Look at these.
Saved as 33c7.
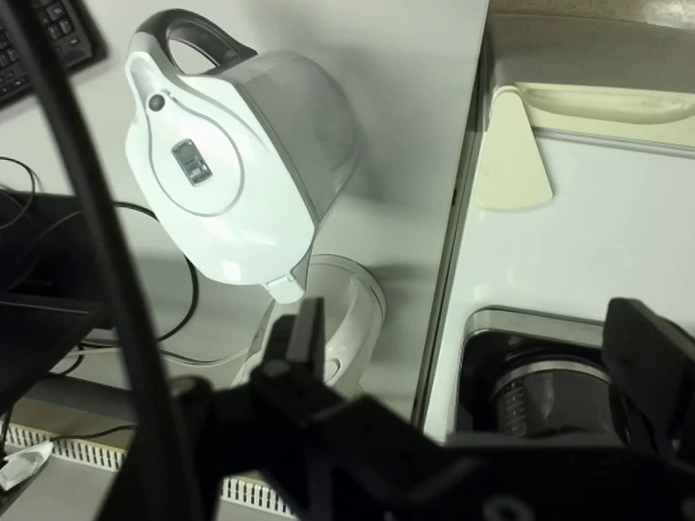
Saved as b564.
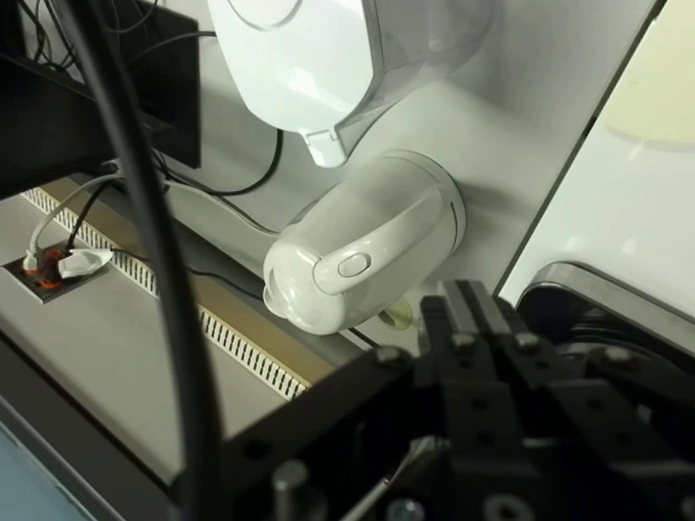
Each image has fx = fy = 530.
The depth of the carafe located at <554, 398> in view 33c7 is 0.486 m.
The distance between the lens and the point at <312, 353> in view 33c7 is 0.126 m.
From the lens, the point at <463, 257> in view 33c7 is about 0.580 m away.
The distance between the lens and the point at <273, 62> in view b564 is 0.402 m.
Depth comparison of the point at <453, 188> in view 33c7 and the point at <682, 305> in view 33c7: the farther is the point at <453, 188> in view 33c7.
